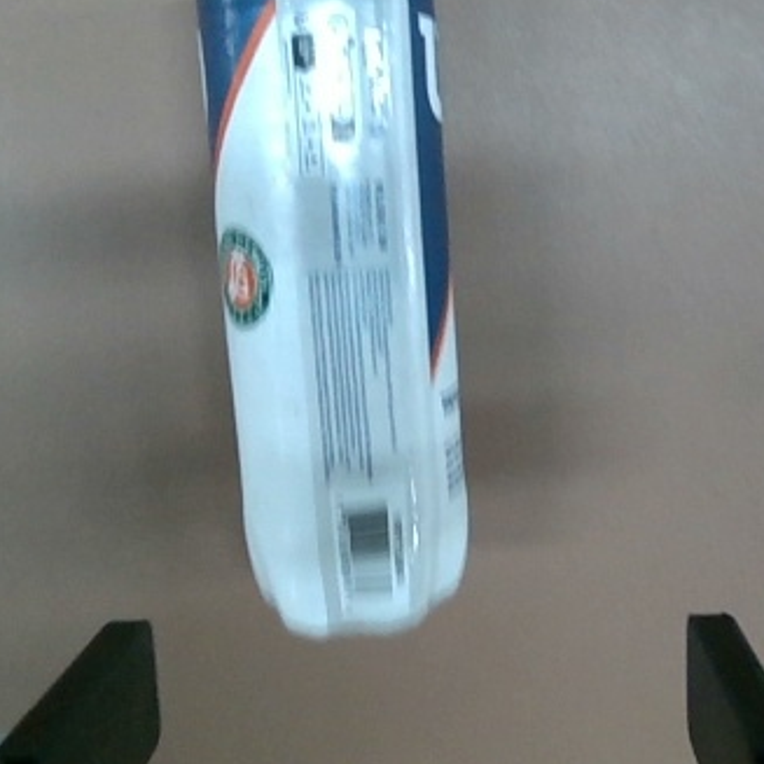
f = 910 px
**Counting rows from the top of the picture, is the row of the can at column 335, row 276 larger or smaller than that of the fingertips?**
smaller

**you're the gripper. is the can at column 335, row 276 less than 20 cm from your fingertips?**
yes

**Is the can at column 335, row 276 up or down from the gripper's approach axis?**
up

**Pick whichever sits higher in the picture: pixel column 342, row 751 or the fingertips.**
the fingertips

